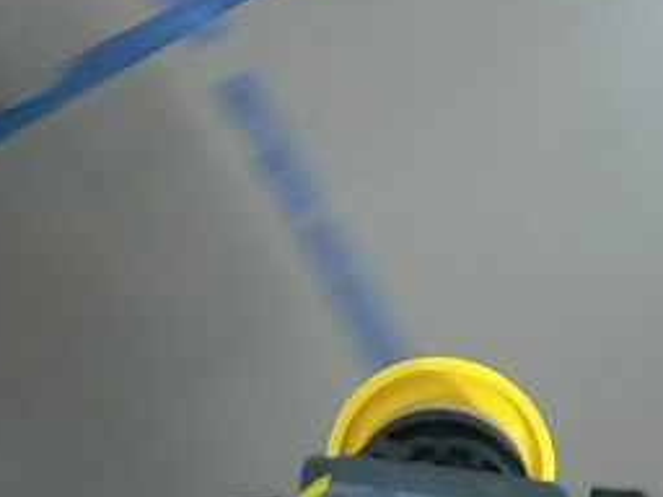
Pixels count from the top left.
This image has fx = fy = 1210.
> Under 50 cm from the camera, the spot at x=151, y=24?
Yep.
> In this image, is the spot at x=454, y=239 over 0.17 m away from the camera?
Yep.
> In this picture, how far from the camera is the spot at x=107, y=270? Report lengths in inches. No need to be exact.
13 in.
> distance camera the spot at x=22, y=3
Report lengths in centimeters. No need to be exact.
33 cm.
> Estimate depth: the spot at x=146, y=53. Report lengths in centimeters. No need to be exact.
35 cm.
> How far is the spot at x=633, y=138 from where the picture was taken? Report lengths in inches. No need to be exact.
17 in.
